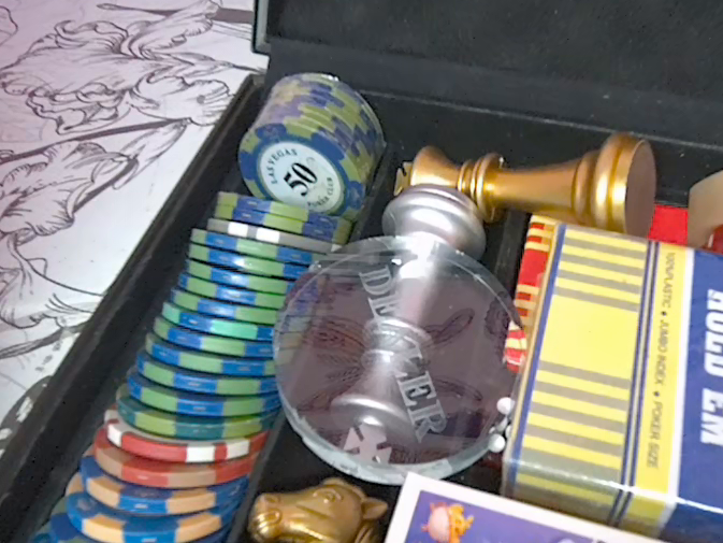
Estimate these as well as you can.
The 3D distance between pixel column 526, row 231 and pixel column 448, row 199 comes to 1.0 inches.
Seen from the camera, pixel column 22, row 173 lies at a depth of 11.2 inches.
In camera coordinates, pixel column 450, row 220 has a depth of 8.3 inches.
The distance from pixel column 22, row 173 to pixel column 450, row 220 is 6.7 inches.
